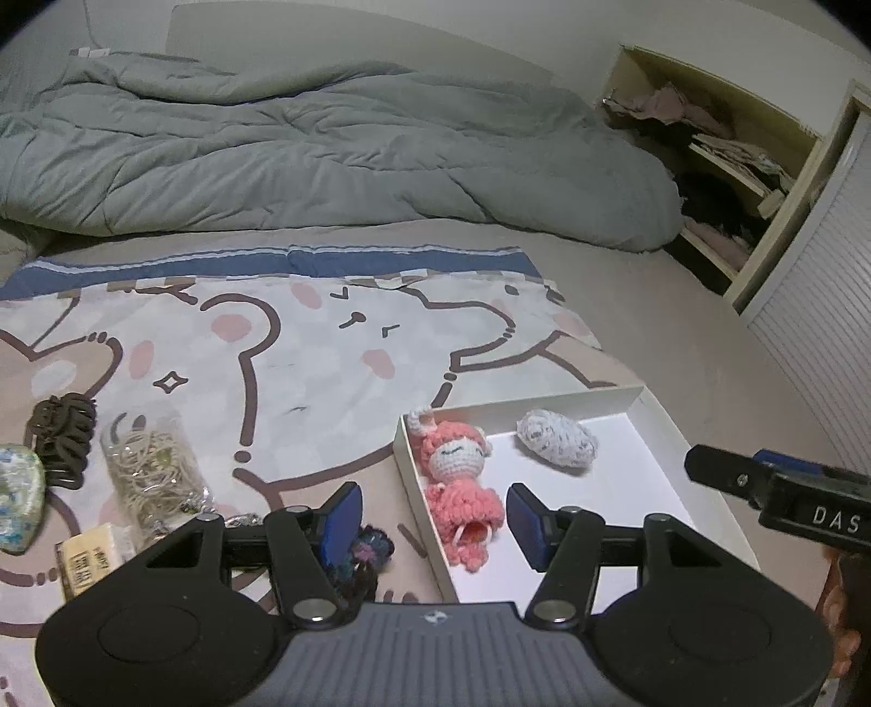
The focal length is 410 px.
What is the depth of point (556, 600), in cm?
6.4
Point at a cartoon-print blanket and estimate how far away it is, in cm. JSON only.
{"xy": [288, 379], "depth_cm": 38.1}
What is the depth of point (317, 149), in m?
0.598
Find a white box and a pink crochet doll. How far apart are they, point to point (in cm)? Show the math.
White box: pixel (636, 477), depth ≈ 41.7 cm
Pink crochet doll: pixel (467, 512), depth ≈ 29.0 cm
Offset in the image plane ≈ 20.6 cm
Depth offset = 41.7 - 29.0 = 12.7 cm
Straight-line distance = √(offset in the image plane² + depth offset²) = √(20.6² + 12.7²) = 24.2 cm
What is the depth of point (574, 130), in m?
0.944
